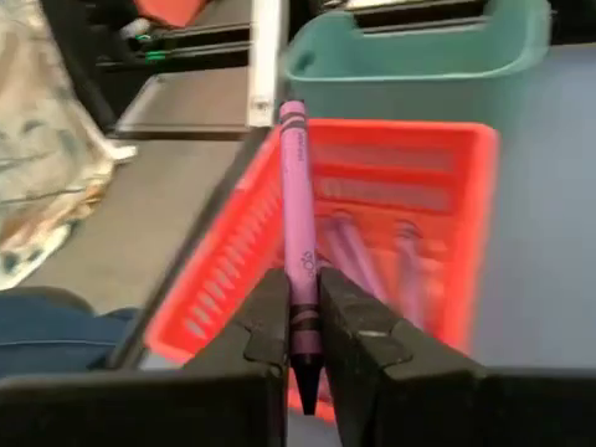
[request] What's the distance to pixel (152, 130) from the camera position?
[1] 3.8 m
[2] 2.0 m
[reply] [2]
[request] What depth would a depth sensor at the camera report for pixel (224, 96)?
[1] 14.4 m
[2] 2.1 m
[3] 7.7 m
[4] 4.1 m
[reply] [2]
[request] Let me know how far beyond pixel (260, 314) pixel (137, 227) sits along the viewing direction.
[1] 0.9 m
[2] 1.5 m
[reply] [2]
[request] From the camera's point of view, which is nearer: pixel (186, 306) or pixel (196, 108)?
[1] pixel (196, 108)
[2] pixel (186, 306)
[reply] [2]
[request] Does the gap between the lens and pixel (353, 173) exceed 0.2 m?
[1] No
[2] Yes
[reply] [2]
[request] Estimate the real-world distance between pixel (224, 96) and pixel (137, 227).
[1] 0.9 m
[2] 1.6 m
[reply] [1]
